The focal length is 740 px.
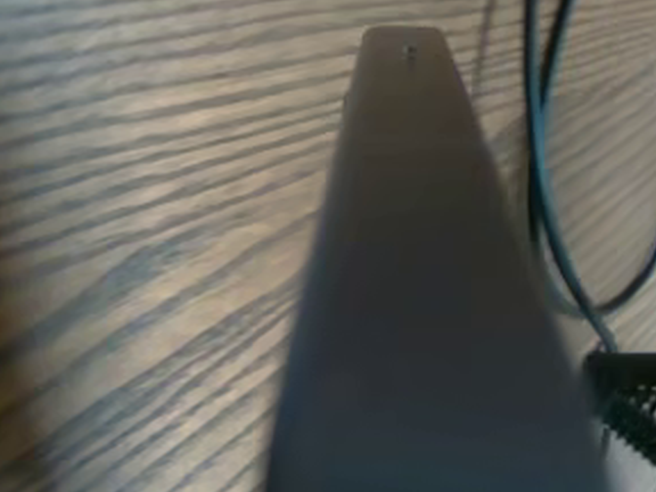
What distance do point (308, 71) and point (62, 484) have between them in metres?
0.103

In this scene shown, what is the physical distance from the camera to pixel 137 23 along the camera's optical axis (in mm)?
143

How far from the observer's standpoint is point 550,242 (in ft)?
0.899

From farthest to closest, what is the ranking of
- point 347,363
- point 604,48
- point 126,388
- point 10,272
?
1. point 604,48
2. point 126,388
3. point 10,272
4. point 347,363

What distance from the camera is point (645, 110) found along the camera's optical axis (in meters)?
0.332

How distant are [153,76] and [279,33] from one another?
0.034 m

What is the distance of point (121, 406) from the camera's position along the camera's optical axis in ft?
0.525

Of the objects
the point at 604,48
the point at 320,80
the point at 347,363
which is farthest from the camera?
the point at 604,48

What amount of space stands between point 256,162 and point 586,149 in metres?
0.175

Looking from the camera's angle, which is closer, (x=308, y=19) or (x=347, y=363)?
(x=347, y=363)

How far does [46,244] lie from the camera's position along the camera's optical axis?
0.141 metres

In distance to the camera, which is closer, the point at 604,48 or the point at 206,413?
the point at 206,413

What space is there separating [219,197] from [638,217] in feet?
0.841

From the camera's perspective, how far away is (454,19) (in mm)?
213

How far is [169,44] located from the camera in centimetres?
14.9

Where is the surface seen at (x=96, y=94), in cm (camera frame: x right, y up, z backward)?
(-4.2, 2.8, -14.1)

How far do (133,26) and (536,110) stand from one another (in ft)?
0.496

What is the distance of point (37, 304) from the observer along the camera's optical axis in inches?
5.58

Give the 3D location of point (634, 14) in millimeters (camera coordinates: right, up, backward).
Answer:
(131, 99, -302)

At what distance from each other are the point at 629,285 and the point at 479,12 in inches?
7.83

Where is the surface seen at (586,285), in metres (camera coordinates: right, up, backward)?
(0.117, -0.018, -0.325)

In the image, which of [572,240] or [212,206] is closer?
[212,206]

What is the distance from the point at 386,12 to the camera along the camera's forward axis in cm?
19.1
